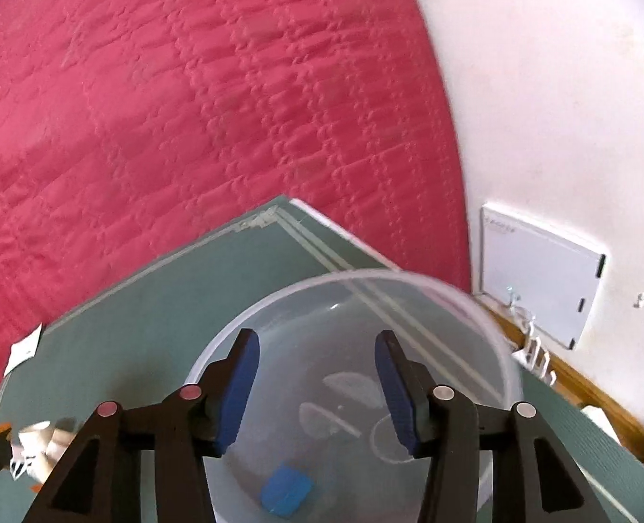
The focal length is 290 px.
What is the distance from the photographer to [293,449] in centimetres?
16.8

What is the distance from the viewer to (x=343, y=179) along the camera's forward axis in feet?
2.008

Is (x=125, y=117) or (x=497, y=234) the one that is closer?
(x=125, y=117)

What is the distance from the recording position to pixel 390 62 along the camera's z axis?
1.786ft

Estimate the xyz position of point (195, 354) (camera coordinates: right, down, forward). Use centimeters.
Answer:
(-13.1, 9.7, 27.3)

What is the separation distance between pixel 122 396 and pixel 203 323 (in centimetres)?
13.4

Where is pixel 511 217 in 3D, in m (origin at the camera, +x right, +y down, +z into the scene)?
(0.518, -0.118, 0.673)

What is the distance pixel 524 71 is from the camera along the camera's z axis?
418mm

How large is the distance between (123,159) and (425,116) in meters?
0.681

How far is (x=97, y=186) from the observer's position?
420mm

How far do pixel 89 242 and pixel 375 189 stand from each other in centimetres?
63.2

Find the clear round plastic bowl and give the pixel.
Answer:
(481,317)

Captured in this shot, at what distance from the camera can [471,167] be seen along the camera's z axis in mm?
731

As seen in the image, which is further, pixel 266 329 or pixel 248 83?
pixel 248 83

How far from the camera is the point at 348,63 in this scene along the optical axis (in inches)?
20.27

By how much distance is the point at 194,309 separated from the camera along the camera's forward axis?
13.42 inches

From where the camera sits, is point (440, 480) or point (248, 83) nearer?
point (440, 480)

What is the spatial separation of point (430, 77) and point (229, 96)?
1.621ft
